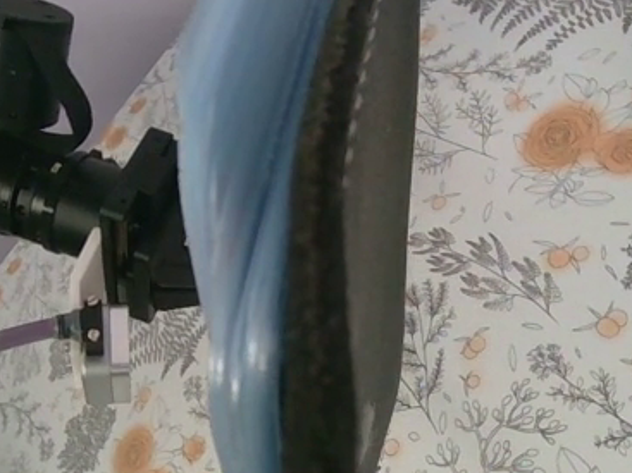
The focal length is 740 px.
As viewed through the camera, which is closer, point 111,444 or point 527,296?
point 527,296

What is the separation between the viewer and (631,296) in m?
0.350

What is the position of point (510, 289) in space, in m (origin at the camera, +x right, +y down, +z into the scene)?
(0.102, 0.028, 0.389)

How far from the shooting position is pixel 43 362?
0.620 meters

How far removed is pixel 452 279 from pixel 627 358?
10.7 centimetres

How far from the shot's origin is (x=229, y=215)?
0.062 metres

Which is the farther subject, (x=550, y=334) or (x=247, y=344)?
(x=550, y=334)

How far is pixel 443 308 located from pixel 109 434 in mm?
266

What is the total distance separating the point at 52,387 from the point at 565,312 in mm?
417

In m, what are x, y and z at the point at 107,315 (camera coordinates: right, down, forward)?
(-0.103, 0.039, 0.360)

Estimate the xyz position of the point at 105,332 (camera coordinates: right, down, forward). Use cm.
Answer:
(-10.2, 4.7, 35.4)

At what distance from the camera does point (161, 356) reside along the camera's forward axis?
532 mm

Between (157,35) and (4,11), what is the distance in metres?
0.449

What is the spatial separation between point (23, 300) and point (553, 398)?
520 millimetres

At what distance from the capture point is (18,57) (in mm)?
369

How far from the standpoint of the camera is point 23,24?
0.364 m

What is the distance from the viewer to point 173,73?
0.737 meters

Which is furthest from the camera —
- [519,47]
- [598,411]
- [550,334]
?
[519,47]

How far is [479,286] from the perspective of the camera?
402mm

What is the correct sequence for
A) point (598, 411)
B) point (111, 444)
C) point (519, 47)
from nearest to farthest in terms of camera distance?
point (598, 411), point (519, 47), point (111, 444)

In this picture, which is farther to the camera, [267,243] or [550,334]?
[550,334]

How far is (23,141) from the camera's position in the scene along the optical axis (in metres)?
0.396

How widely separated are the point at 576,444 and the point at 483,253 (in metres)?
0.119
